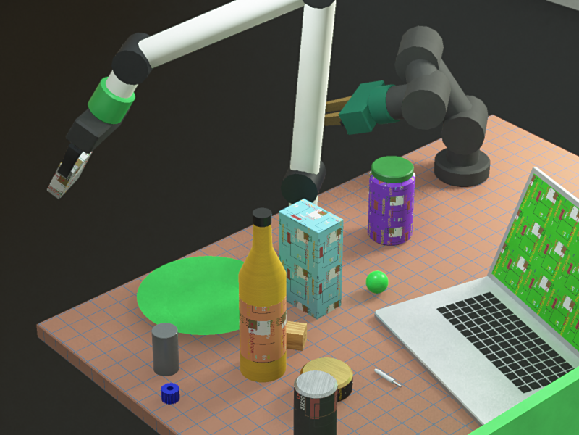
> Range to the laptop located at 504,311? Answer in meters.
2.78
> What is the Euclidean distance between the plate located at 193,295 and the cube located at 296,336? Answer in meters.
0.24
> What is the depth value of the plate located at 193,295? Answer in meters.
2.83
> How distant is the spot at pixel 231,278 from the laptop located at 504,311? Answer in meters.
0.48
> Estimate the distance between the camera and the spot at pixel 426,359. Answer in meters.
2.66
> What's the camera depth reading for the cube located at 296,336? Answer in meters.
2.69
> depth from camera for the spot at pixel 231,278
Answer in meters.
2.87
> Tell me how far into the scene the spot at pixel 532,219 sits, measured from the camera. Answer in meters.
2.79
